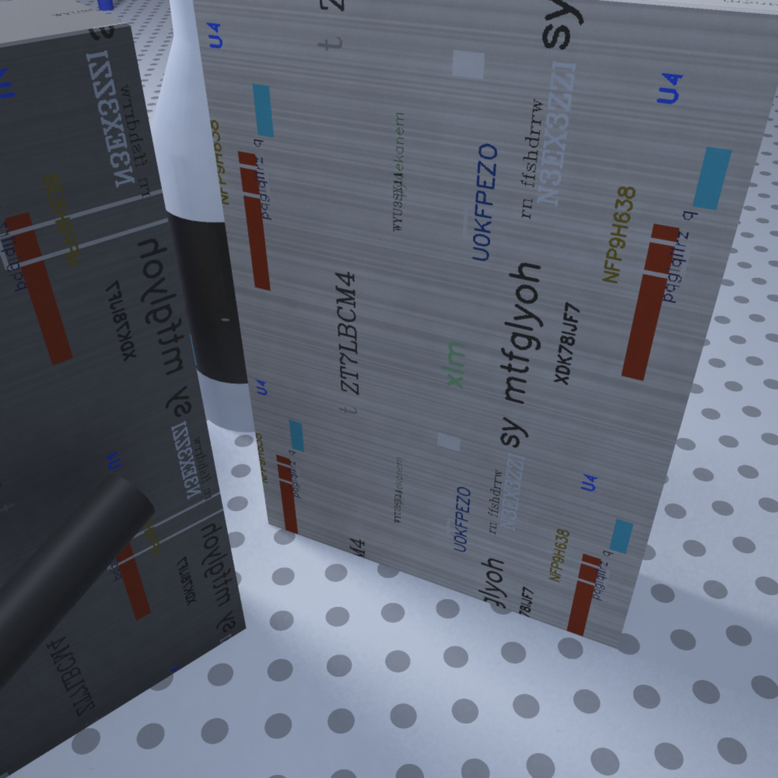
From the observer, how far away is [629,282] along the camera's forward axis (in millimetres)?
274

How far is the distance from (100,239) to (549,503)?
0.707ft

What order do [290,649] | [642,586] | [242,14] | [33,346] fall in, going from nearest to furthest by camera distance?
[33,346], [242,14], [290,649], [642,586]

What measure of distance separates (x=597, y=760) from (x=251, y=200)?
28.2cm

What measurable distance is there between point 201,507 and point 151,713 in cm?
10.6

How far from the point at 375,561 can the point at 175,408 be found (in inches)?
6.76

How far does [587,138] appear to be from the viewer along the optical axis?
25.3cm

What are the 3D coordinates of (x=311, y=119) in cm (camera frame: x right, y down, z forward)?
(-2.9, -10.0, 29.2)

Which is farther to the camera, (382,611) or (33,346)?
(382,611)

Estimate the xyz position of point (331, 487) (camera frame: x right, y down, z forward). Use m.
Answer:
(-0.030, 0.051, 0.409)

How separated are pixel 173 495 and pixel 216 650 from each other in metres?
0.108

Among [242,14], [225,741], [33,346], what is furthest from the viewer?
[225,741]

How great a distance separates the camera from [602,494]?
0.334 m

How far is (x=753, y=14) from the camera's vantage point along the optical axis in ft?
0.706

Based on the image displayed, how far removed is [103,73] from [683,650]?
1.158ft

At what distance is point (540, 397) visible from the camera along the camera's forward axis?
1.047ft

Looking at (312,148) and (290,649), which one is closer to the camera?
(312,148)

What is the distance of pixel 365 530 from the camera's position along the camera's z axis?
417 mm

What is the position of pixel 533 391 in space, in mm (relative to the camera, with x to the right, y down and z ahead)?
(59, 1, 319)

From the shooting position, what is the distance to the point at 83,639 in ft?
1.073

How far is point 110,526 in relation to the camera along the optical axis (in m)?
0.266

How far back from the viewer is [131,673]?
1.170 ft

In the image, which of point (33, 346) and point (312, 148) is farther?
point (312, 148)
